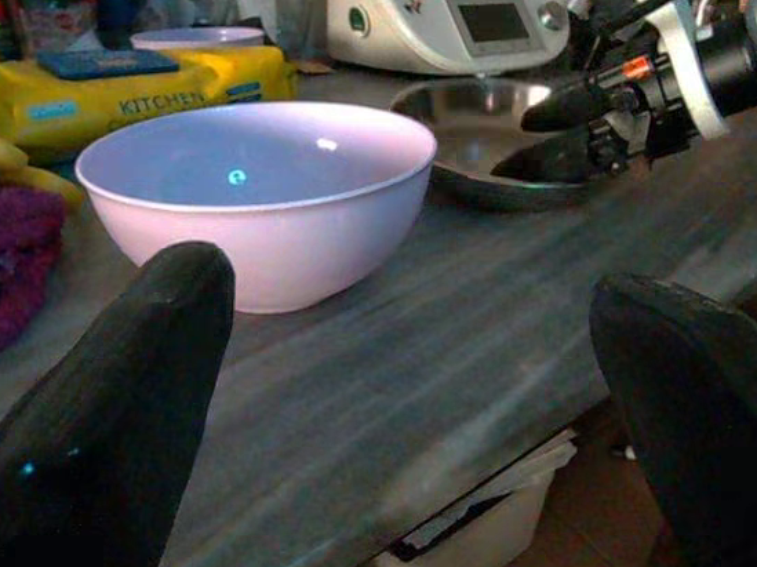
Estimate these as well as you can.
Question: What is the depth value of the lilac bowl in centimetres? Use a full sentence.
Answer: Looking through the camera, the lilac bowl is about 28.2 cm away.

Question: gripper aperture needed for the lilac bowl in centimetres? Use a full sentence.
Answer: Width-wise, the lilac bowl comes in at 11.7 cm.

